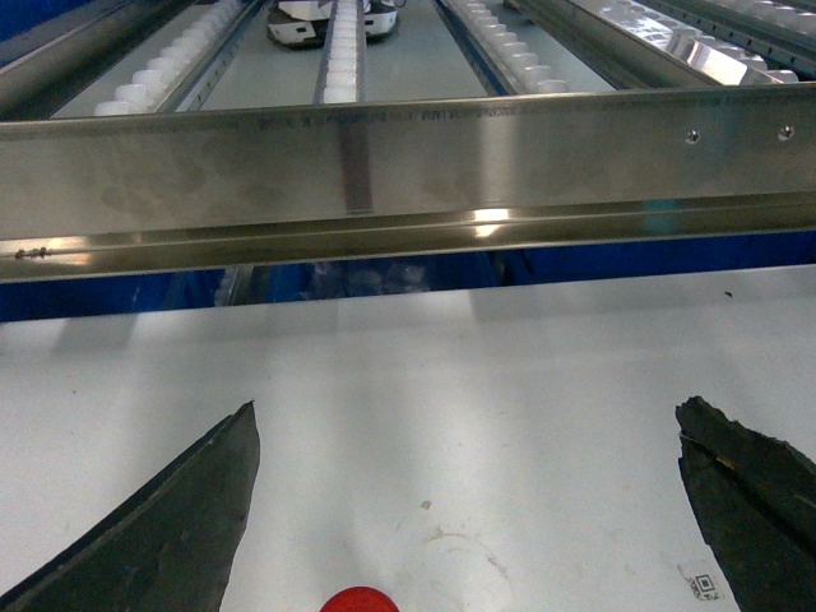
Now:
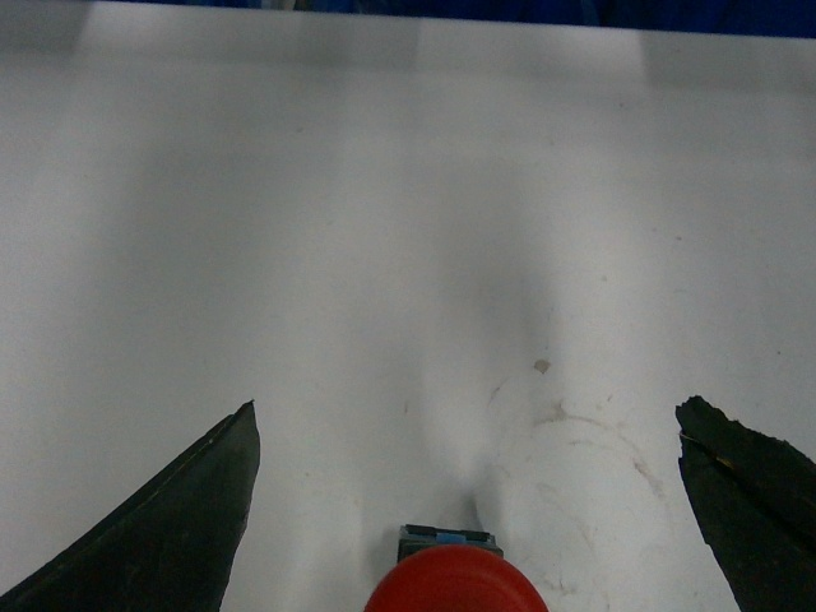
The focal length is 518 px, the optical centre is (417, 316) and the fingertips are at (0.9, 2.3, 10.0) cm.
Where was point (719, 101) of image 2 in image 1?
[519, 326]
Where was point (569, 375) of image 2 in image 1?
[443, 508]
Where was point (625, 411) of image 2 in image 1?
[479, 526]
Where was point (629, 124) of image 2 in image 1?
[467, 347]
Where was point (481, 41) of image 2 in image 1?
[375, 308]
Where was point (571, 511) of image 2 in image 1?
[452, 595]
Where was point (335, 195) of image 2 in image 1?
[293, 416]
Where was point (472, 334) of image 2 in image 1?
[382, 490]
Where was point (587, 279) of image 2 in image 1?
[449, 446]
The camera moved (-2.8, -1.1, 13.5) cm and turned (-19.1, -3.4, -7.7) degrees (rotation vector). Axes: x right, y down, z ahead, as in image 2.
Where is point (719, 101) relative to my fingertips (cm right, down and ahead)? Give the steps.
Match in image 1: (519, 326)
Lens distortion: small
Without the rotation = (519, 326) rotated by (19.1, 3.4, 7.7) degrees = (567, 164)
Parallax in x = 567 - 719 = -152 px
Pixels from centre = 567 - 417 = 150 px
Depth = (focal length * move right - pixels from centre * move ahead) / parallax = (518 * (-2.8) - 150 * 13.5) / (-152) = (-1450.4 - 2025) / (-152) = -3475.4 / (-152) = 22.9 cm
Right of the camera: about 13.5 cm
Down from the camera: about -9.6 cm
Offset = (right, down, depth) - fingertips = (13.5, -9.6, 22.9) - (0.9, 2.3, 10.0) = (12.6, -11.9, 12.9) cm
Would closing now pinch that exact spot? no
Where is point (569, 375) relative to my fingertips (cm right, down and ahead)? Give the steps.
Match in image 1: (443, 508)
Lens distortion: small
Without the rotation = (443, 508) rotated by (19.1, 3.4, 7.7) degrees = (458, 332)
Parallax in x = 458 - 569 = -111 px
Pixels from centre = 458 - 417 = 41 px
Depth = (focal length * move right - pixels from centre * move ahead) / parallax = (518 * (-2.8) - 41 * 13.5) / (-111) = (-1450.4 - 553.5) / (-111) = -2003.9 / (-111) = 18.1 cm
Right of the camera = (x - centre x) * depth / focal length = (569 - 417) * 18.1 / 518 = 5.3 cm
Down from the camera = (y - centre y) * depth / focal length = (375 - 316) * 18.1 / 518 = 2.1 cm
Offset = (right, down, depth) - fingertips = (5.3, 2.1, 18.1) - (0.9, 2.3, 10.0) = (4.4, -0.2, 8.1) cm
Would closing now pinch that exact spot? no
